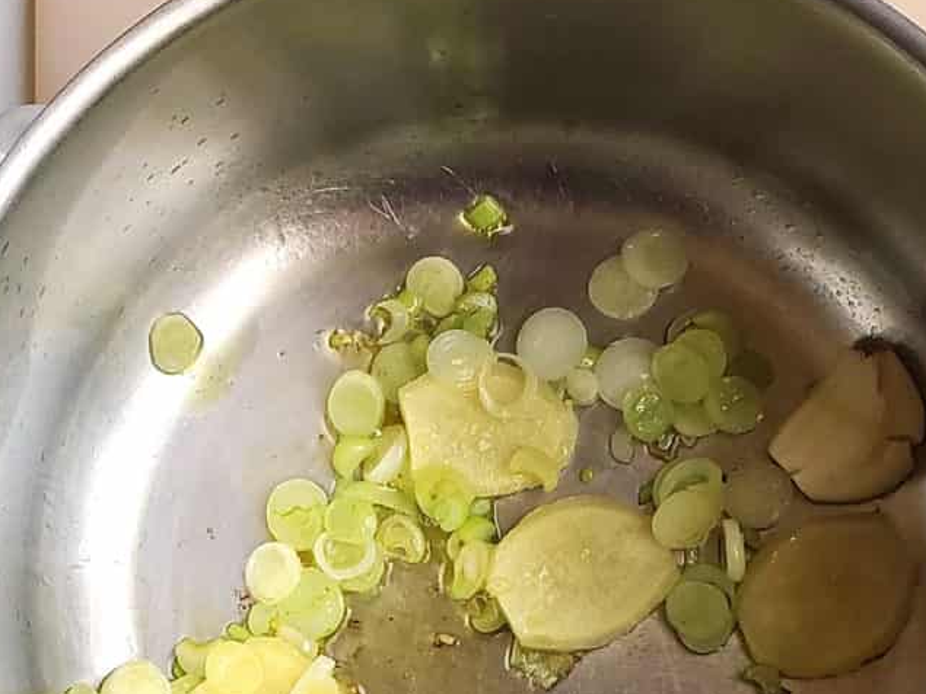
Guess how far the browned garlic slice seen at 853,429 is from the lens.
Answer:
around 0.518 meters
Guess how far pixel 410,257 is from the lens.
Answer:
around 0.530 meters
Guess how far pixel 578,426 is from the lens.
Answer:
around 0.524 meters
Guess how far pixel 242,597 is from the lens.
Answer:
around 0.515 meters
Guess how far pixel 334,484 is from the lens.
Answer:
around 0.519 meters
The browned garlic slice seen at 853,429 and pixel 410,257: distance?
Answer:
around 0.103 meters
